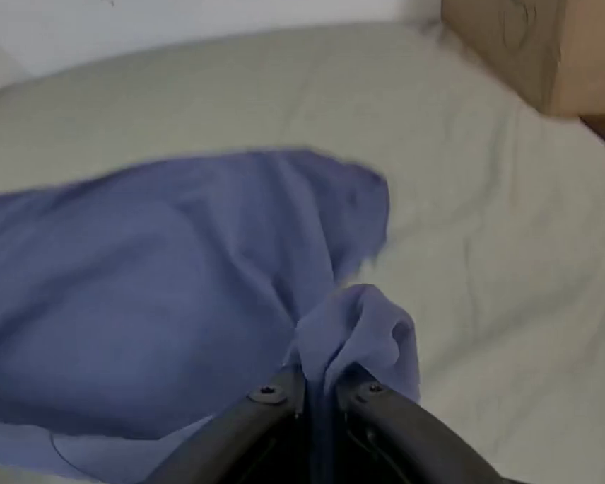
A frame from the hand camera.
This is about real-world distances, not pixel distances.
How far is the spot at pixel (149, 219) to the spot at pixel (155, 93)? 40.8cm
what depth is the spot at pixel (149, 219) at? 41.4cm
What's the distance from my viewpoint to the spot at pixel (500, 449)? 22.8cm
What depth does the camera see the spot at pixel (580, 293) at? 29.9cm
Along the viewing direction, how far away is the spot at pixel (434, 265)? 34.7cm
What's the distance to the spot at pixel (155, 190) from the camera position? 44.6cm
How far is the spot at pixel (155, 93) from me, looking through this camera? 70.7cm
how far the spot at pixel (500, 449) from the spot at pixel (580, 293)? 16.3cm
